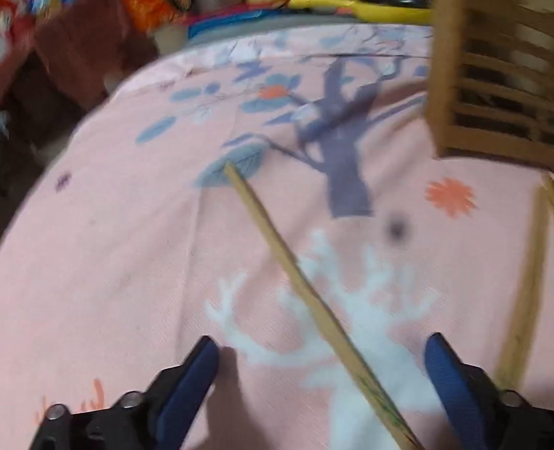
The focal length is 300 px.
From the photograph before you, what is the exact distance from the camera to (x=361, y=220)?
0.482 ft

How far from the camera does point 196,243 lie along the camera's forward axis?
158 mm

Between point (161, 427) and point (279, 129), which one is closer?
point (161, 427)

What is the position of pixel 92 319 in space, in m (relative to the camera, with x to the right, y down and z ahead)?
(-0.110, 0.049, 0.143)

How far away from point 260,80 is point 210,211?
0.572ft

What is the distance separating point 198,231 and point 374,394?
121 millimetres

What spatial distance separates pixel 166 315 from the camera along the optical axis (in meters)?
0.135

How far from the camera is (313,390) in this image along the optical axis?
0.103m

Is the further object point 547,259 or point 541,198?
point 541,198

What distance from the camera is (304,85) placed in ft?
0.816

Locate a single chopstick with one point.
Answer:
(321, 313)

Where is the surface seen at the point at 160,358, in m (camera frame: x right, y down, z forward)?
(-0.057, 0.060, 0.122)

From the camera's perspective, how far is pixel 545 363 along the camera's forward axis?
0.082m

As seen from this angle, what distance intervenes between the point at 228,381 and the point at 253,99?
221 mm

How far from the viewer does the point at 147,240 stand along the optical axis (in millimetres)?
168

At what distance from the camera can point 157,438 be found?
6.0 cm

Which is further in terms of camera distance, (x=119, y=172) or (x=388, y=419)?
(x=119, y=172)

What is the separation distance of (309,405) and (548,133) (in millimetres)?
219
